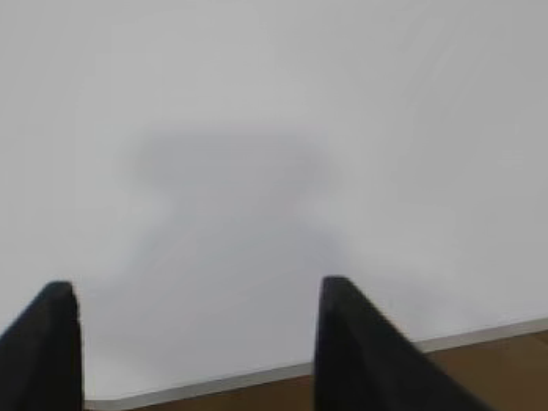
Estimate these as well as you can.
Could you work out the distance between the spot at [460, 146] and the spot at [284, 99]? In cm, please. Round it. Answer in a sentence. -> The spot at [284, 99] lies at a distance from the spot at [460, 146] of about 9 cm.
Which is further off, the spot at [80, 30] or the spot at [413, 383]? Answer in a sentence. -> Out of the spot at [80, 30] and the spot at [413, 383], the one further from the camera is the spot at [80, 30].
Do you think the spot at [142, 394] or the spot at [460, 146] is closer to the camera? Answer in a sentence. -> Between the spot at [460, 146] and the spot at [142, 394], the nearer to the camera turns out to be the spot at [142, 394].
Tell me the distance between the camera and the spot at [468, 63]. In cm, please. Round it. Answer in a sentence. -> Seen from the camera, the spot at [468, 63] lies at a depth of 43 cm.
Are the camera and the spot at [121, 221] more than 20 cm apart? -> yes
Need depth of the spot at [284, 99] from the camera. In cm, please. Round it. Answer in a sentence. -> The depth of the spot at [284, 99] is 42 cm.
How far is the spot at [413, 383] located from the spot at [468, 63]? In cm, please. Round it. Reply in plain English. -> Straight-line distance, the spot at [413, 383] to the spot at [468, 63]: 36 cm.
